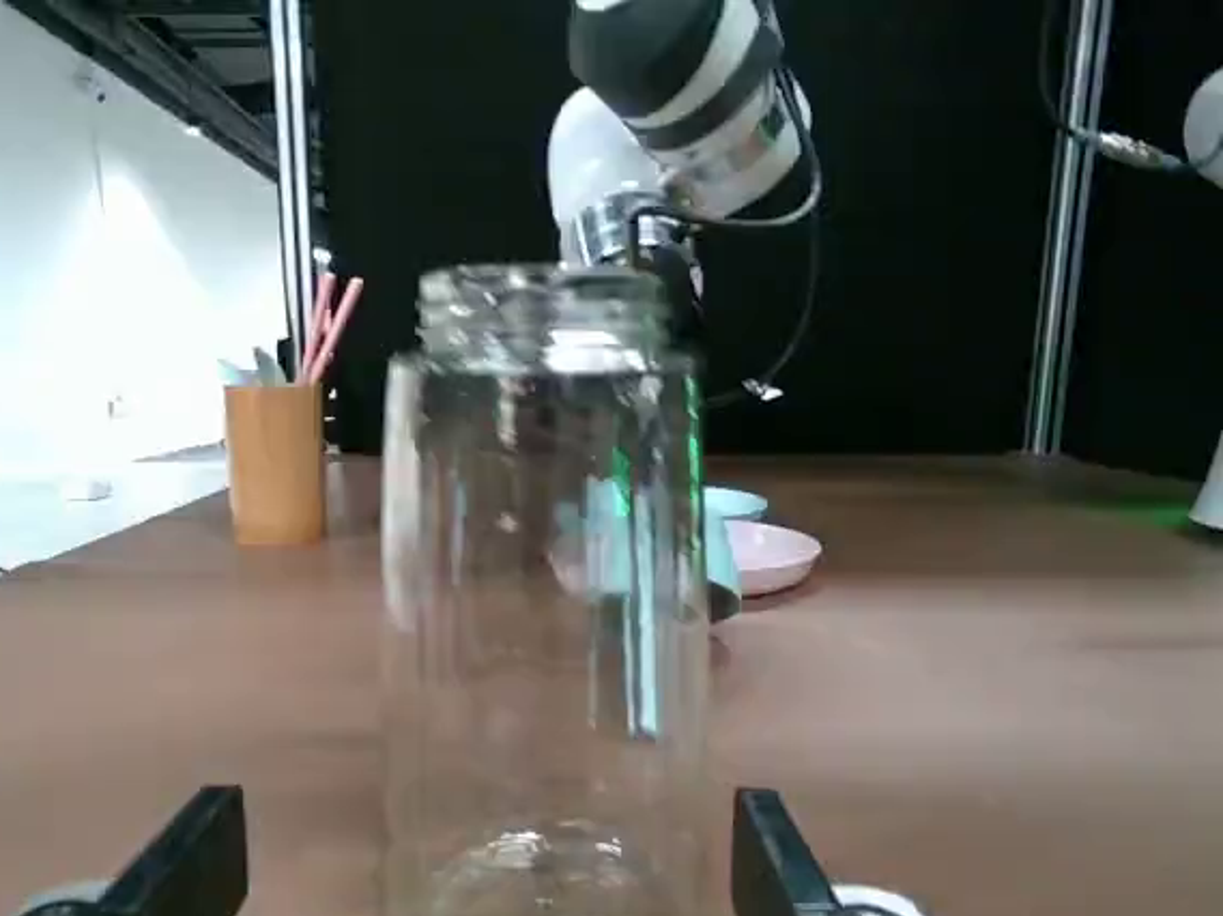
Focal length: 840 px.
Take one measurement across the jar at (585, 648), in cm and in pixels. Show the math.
Real size ≈ 7.5 cm
Edge pixels: (385, 648), (706, 648)
Apparent size = 706 − 385 = 321 px
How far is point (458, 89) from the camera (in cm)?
123.0
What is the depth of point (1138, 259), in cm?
113.3
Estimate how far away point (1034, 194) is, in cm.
122.9
